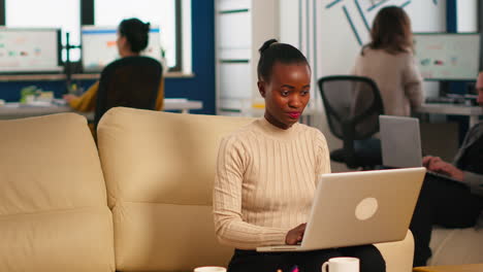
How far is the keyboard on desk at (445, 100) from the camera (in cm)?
585.5
